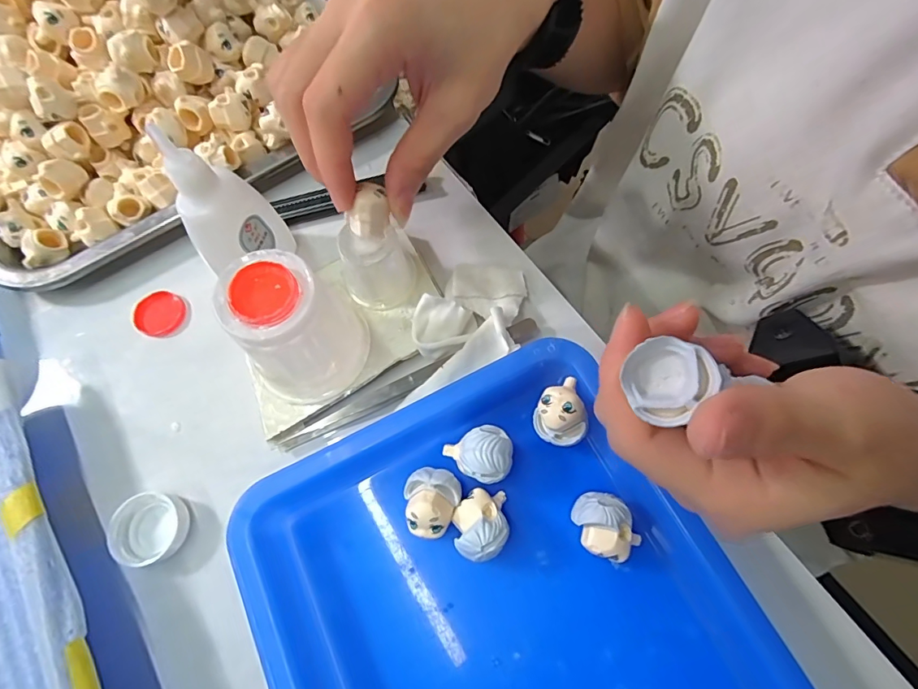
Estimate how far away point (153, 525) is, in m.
0.20
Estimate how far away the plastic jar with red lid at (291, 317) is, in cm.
20.8
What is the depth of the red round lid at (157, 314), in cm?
24.9
